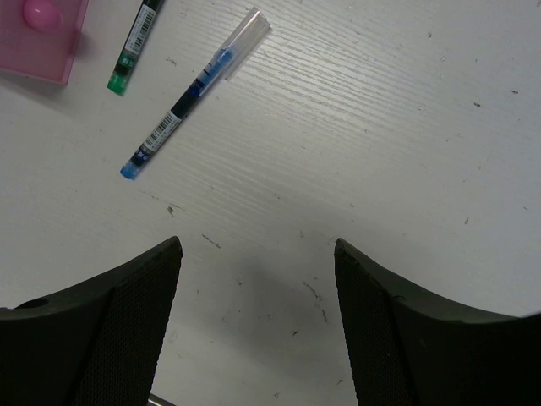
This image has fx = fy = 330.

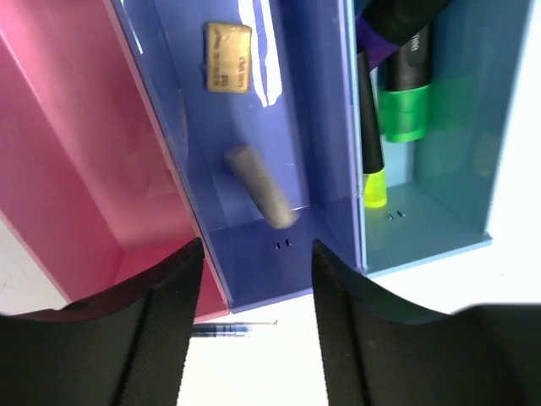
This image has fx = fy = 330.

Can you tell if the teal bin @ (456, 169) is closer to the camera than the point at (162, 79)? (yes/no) no
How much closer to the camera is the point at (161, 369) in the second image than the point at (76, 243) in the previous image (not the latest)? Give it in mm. 163 millimeters
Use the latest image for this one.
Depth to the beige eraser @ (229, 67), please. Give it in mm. approximately 169 millimeters
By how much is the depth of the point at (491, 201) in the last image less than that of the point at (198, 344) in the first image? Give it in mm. 85 millimeters
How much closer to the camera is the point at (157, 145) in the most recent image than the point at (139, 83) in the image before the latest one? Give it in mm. 30 millimeters
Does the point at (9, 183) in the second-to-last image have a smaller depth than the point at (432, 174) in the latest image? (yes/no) no
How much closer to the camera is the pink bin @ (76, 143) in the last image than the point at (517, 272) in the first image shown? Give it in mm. 30 millimeters
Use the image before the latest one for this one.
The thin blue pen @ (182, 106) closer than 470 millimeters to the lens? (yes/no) yes
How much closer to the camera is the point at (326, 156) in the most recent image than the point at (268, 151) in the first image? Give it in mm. 42 millimeters
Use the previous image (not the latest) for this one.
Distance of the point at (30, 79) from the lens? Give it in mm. approximately 235 millimeters
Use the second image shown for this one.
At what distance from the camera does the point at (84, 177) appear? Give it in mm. approximately 199 millimeters
